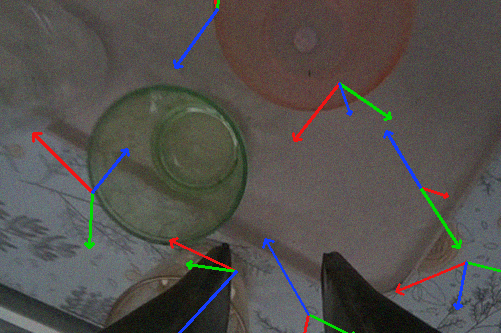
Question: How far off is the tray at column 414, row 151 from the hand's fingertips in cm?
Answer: About 17.2 centimetres from the tray at column 414, row 151.

